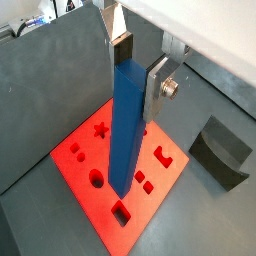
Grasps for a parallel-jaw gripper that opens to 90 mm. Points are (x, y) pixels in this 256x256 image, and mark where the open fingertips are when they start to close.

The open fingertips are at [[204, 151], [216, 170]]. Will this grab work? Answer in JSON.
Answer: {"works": false, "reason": "too_narrow"}

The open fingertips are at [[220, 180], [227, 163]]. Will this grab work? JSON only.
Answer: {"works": true}

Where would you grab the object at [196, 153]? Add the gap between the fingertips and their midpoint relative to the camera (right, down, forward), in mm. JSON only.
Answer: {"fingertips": [[219, 154], [221, 185]], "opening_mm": 64, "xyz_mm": [232, 73, 377]}

